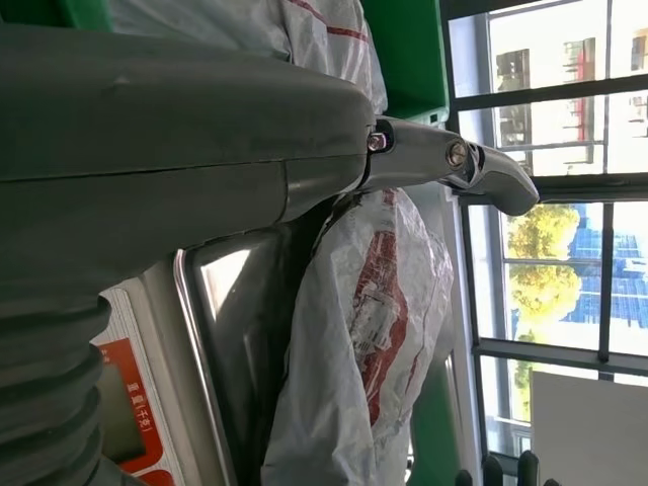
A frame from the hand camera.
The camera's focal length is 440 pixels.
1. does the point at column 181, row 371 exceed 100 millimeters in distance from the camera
yes
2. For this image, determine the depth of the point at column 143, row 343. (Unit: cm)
20.5
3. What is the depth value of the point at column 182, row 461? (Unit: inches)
8.7
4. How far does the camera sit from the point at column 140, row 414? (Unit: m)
0.209
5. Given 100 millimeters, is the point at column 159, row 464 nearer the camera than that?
no
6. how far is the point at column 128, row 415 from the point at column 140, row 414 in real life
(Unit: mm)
5
